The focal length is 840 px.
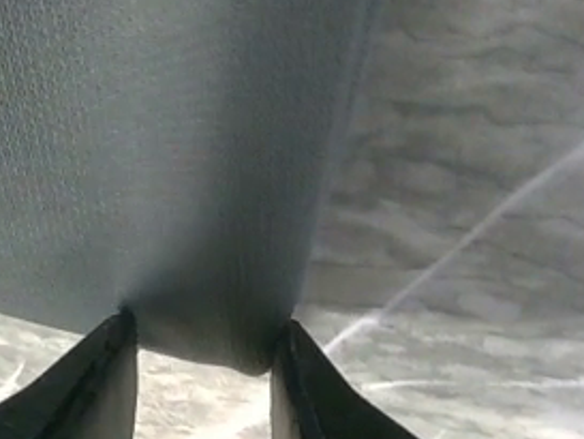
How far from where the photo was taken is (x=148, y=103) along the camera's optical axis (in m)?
0.117

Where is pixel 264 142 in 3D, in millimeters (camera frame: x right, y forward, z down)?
(-4, 120, -11)

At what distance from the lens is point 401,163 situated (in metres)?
0.125

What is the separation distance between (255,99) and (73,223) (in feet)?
0.147

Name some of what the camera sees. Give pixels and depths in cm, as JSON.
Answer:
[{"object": "shirt", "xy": [22, 1], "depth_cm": 10.6}]

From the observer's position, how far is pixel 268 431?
201mm

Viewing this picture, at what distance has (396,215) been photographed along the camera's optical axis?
0.133 meters

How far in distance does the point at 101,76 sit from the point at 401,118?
0.042 metres

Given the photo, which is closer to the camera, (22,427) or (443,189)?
(22,427)

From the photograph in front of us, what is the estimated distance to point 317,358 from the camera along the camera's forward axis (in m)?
0.122

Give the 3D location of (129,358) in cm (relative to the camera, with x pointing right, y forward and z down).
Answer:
(-2.8, 14.4, 2.4)

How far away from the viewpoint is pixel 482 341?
153 mm

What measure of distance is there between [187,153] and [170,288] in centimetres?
3.4

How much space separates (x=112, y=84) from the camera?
11.6 centimetres

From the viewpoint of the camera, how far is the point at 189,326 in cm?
15.7

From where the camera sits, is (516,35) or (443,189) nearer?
(516,35)

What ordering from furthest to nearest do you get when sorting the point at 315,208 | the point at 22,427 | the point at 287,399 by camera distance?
the point at 315,208 → the point at 287,399 → the point at 22,427
